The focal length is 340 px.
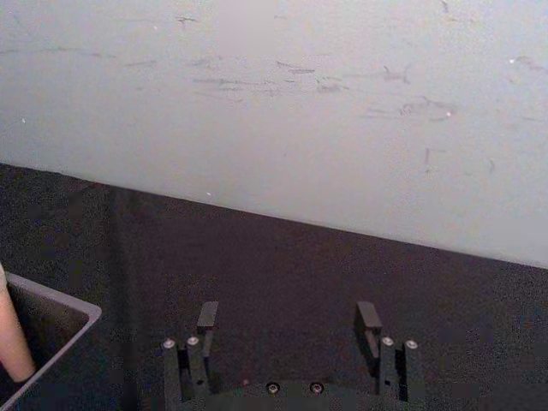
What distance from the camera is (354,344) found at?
0.279m

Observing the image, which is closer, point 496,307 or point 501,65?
point 501,65

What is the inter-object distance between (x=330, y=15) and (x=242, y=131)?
15.2 centimetres

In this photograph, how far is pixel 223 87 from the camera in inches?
14.76

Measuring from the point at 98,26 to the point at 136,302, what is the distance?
0.311 metres

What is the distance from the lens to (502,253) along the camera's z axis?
1.252ft

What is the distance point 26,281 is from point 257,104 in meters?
0.282

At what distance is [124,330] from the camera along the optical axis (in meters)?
0.278

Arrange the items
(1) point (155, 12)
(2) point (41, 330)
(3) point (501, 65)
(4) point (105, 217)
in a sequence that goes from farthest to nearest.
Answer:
(4) point (105, 217) > (1) point (155, 12) > (3) point (501, 65) > (2) point (41, 330)

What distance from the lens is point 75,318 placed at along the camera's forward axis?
14.6cm

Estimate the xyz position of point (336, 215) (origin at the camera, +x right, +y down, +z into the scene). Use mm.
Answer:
(78, 12, 415)

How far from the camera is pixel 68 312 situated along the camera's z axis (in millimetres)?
146

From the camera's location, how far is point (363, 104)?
343 millimetres

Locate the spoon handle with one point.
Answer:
(13, 343)

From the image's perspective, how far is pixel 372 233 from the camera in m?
0.414

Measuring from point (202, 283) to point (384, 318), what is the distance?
6.75 inches

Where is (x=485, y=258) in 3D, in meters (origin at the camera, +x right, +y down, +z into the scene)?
(0.239, 0.059, 0.375)

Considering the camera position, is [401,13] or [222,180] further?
[222,180]
